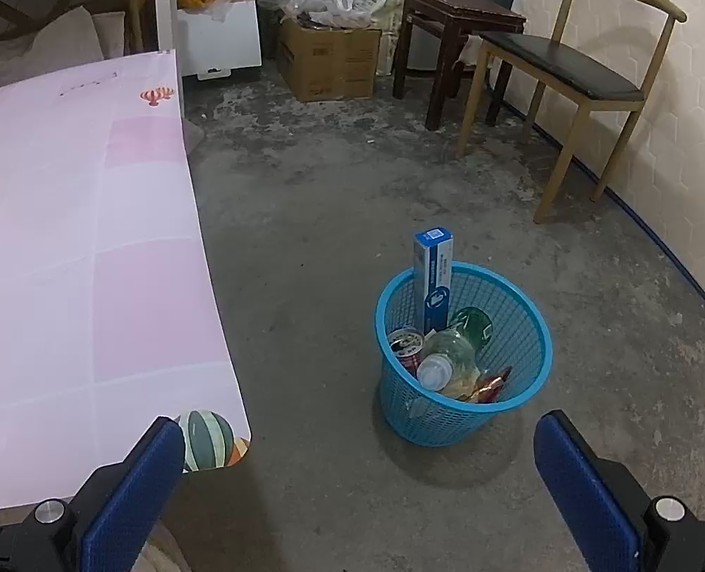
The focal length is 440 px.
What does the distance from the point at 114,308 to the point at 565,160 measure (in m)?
1.03

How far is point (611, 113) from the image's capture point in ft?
3.79

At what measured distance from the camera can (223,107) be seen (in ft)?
4.54

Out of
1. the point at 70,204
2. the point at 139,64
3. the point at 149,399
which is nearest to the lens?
the point at 149,399

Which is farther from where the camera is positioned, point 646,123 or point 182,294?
point 646,123

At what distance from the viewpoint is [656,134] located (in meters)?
1.02

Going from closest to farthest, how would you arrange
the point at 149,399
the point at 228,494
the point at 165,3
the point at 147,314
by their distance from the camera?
1. the point at 149,399
2. the point at 147,314
3. the point at 228,494
4. the point at 165,3

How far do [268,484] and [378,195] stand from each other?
29.75 inches

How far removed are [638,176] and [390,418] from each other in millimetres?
1117

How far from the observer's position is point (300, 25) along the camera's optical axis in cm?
129.5

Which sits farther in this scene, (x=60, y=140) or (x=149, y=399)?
(x=60, y=140)

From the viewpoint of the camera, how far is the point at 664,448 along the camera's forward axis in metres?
0.67

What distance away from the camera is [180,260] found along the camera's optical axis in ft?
0.81

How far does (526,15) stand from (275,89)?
3.420ft

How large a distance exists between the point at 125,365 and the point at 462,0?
1455mm

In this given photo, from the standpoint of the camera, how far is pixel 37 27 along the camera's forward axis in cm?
113.1

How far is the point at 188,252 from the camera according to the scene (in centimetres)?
25.4

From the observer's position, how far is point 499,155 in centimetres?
132.5

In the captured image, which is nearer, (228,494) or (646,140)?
(228,494)

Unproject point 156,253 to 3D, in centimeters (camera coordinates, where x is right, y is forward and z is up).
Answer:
(-12.1, 24.9, 2.0)

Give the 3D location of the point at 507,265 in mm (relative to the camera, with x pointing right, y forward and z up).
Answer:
(364, 975, 50)

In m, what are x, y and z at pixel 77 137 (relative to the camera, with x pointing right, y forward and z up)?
(-0.268, 0.345, 0.148)

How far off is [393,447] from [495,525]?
21.3cm
